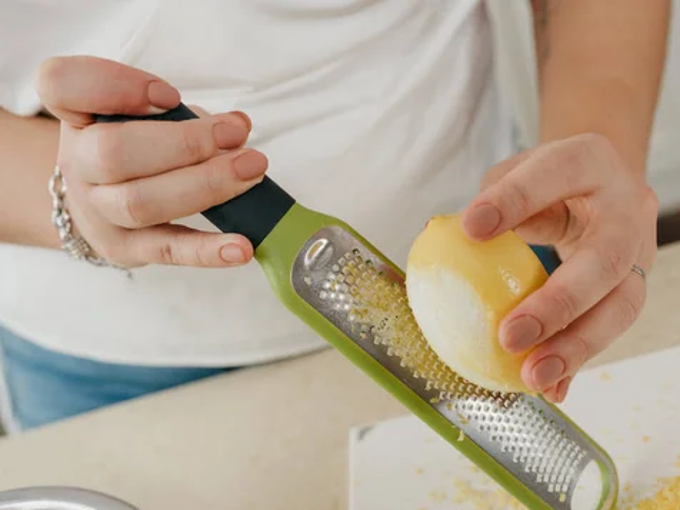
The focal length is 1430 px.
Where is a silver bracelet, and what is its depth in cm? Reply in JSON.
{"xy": [66, 229], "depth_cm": 66.8}
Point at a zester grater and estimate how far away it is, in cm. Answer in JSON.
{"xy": [405, 357], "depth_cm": 61.9}
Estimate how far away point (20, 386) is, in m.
0.835
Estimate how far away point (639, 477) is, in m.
0.671
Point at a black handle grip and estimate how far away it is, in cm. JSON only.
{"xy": [239, 207], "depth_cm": 58.9}
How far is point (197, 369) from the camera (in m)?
0.819
